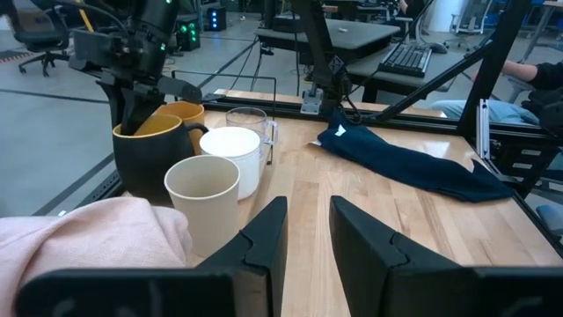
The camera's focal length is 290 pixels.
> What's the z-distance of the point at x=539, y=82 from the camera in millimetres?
1451 millimeters
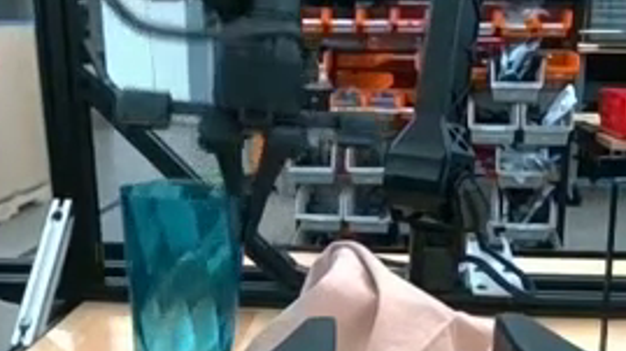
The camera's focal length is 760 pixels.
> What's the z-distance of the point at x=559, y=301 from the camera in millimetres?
694 millimeters
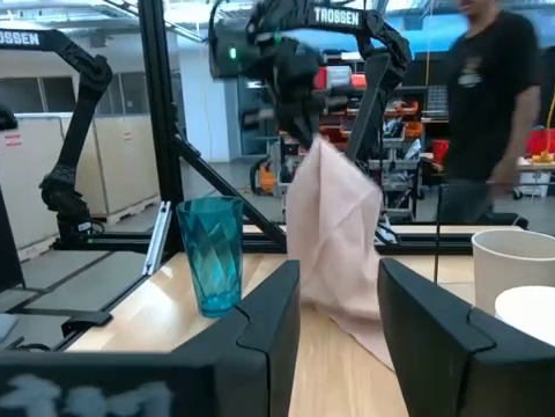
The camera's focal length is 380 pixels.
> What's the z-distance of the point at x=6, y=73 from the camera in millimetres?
3561 millimeters
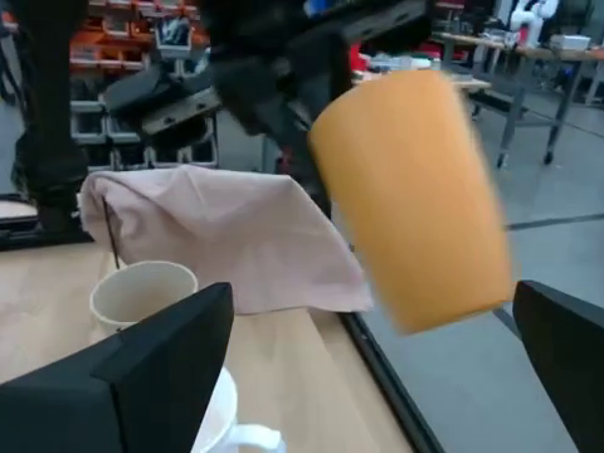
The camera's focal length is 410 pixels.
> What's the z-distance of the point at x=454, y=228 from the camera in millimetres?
155 millimeters
